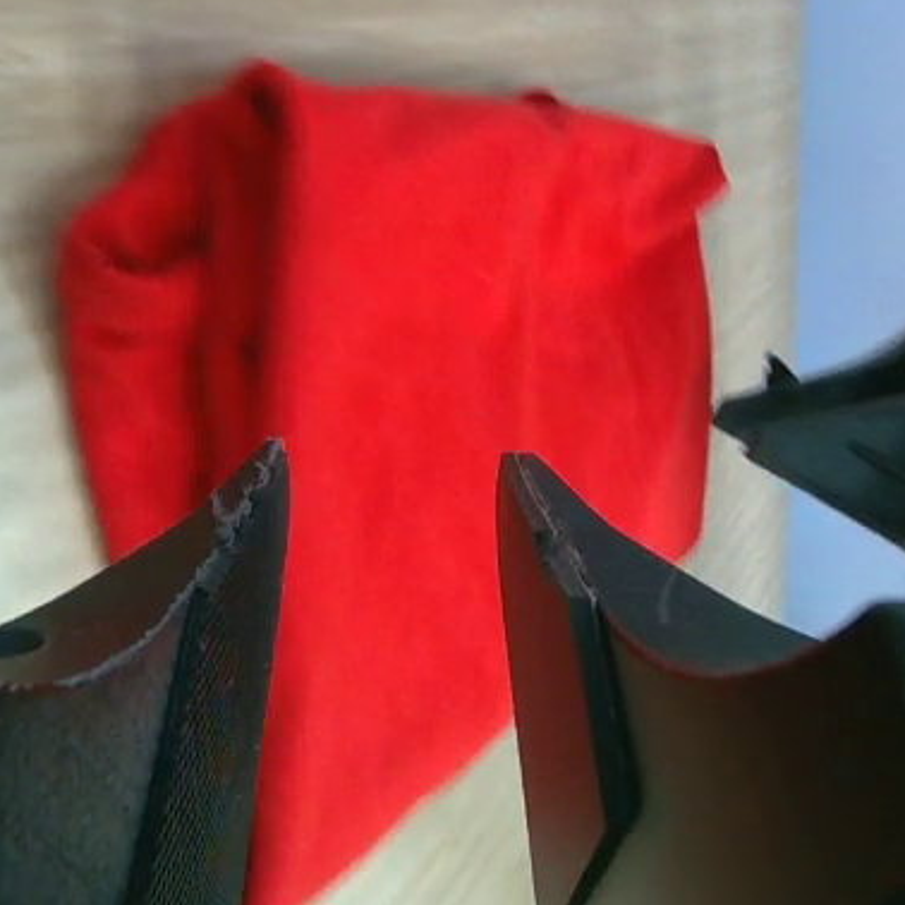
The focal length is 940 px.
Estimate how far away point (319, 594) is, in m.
0.217
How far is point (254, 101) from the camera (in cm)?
19.2
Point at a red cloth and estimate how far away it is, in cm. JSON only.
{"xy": [420, 286], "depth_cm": 23.6}
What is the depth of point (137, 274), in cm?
18.7
